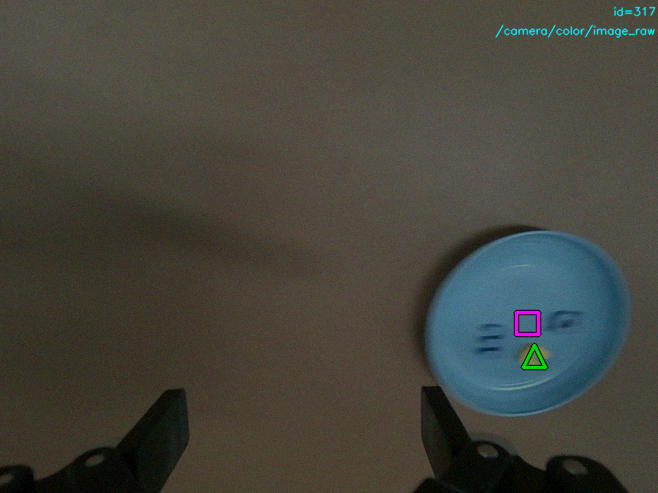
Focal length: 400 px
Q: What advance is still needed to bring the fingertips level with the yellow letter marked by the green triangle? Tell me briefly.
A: Around 238 millimetres forward.
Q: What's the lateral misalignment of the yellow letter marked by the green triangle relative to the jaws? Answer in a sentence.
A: It comes to 224 millimetres to the right.
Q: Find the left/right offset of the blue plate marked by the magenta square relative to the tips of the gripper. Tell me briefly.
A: 214 millimetres to the right, roughly.
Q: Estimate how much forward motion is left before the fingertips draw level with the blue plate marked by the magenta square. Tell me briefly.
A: Approx. 235 millimetres.
